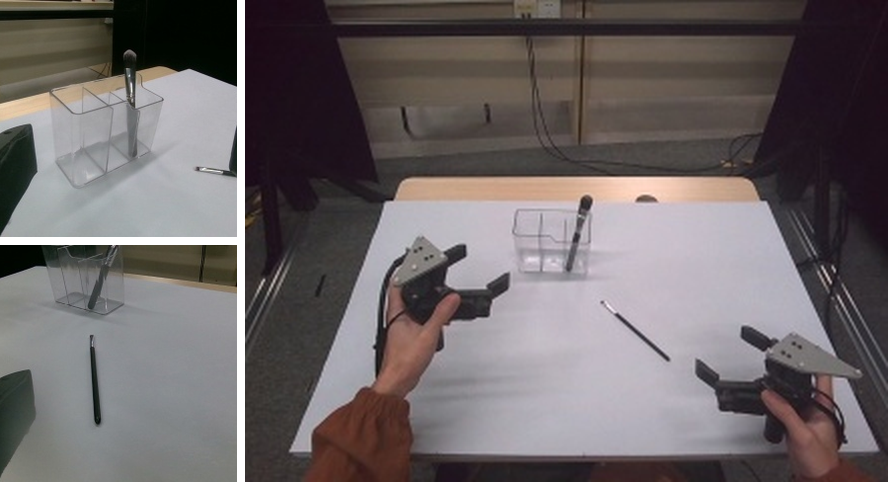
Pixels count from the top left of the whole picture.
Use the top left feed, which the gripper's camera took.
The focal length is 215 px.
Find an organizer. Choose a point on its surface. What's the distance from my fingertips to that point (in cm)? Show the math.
Where the fingertips would meet: pixel (130, 132), depth ≈ 11.4 cm
Organizer: pixel (108, 133), depth ≈ 23.1 cm
Forward = object depth − fingertip depth = 23.1 − 11.4 = 11.7 cm
Right of the fingertips ≈ -1.4 cm
Down from the fingertips ≈ 0.9 cm
Straight-line distance = √(forward² + right² + down²) = √(11.7² + (-1.4)² + 0.9²) = 11.8 cm
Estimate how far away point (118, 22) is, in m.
1.306
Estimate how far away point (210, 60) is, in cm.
108.5
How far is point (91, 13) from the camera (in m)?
1.135
